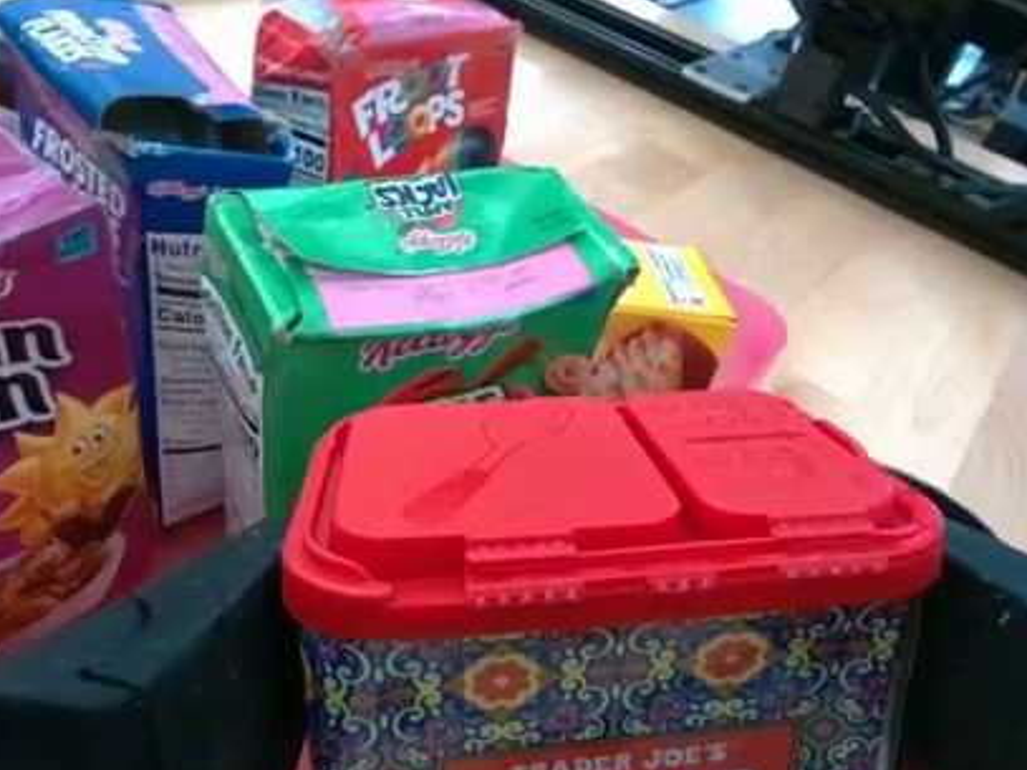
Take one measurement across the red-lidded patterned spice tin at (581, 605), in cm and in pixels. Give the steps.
Actual size: about 5.9 cm
Edges: (286, 605), (919, 605)
Apparent size = 919 - 286 = 633 px
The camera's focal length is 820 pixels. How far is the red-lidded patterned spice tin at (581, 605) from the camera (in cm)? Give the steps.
Depth = focal length * actual size / apparent size = 820 * 5.9 / 633 = 7.6 cm
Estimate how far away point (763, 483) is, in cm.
8.1
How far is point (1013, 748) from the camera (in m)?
0.074
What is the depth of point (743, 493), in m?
0.080
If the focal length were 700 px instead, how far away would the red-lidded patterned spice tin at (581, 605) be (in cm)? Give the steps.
Depth = focal length * actual size / apparent size = 700 * 5.9 / 633 = 6.5 cm
